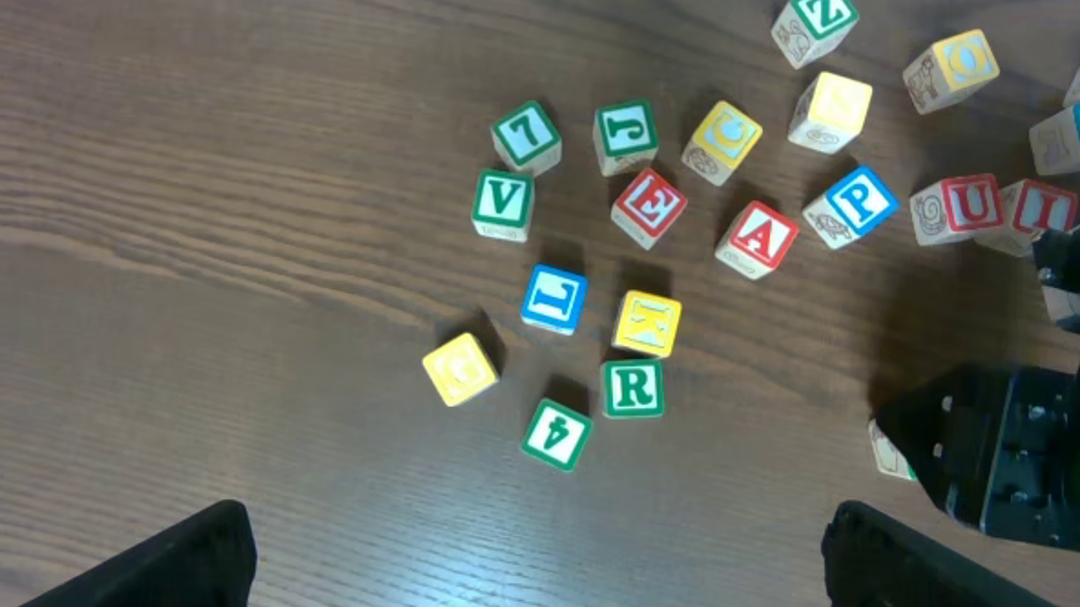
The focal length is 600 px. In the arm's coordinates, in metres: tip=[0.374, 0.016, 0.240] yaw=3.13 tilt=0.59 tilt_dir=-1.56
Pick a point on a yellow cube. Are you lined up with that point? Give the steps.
Yellow cube: at (648, 314)
Going straight down, the gripper lands at: (535, 448)
Gap right in the image ≈ 0.059 m
Gap up in the image ≈ 0.072 m
Image right, in the arm's axes = (cos(yaw), sin(yaw)) = (cos(3.13), sin(3.13)) = (-1.000, 0.012)
Image up, in the arm's axes = (-sin(yaw), cos(yaw)) = (-0.012, -1.000)
Move = gap right × image right + gap up × image up = 0.059 × (-1.000, 0.012) + 0.072 × (-0.012, -1.000) = (-0.060, -0.071) m
New position = tip + move = (0.374, 0.016) + (-0.060, -0.071) = (0.314, -0.055) m
Length of the move = √((-0.060)² + (-0.071)²) = 0.093 m
Lined up (within 0.02 m)? 0.093 ≥ 0.02, so no
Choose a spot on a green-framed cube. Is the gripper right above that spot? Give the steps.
Green-framed cube: at (502, 201)
Going straight down, the gripper lands at: (535, 448)
Gap right in the image ≈ -0.020 m
Gap up in the image ≈ 0.133 m
Image right, in the arm's axes = (cos(yaw), sin(yaw)) = (cos(3.13), sin(3.13)) = (-1.000, 0.012)
Image up, in the arm's axes = (-sin(yaw), cos(yaw)) = (-0.012, -1.000)
Move = gap right × image right + gap up × image up = -0.020 × (-1.000, 0.012) + 0.133 × (-0.012, -1.000) = (0.018, -0.133) m
New position = tip + move = (0.374, 0.016) + (0.018, -0.133) = (0.392, -0.117) m
Length of the move = √(0.018² + (-0.133)²) = 0.134 m
Lined up (within 0.02 m)? 0.134 ≥ 0.02, so no
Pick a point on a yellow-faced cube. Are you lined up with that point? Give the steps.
Yellow-faced cube: at (458, 365)
Going straight down, the gripper lands at: (535, 448)
Gap right in the image ≈ -0.042 m
Gap up in the image ≈ 0.044 m
Image right, in the arm's axes = (cos(yaw), sin(yaw)) = (cos(3.13), sin(3.13)) = (-1.000, 0.012)
Image up, in the arm's axes = (-sin(yaw), cos(yaw)) = (-0.012, -1.000)
Move = gap right × image right + gap up × image up = -0.042 × (-1.000, 0.012) + 0.044 × (-0.012, -1.000) = (0.041, -0.045) m
New position = tip + move = (0.374, 0.016) + (0.041, -0.045) = (0.415, -0.029) m
Length of the move = √(0.041² + (-0.045)²) = 0.061 m
Lined up (within 0.02 m)? 0.061 ≥ 0.02, so no
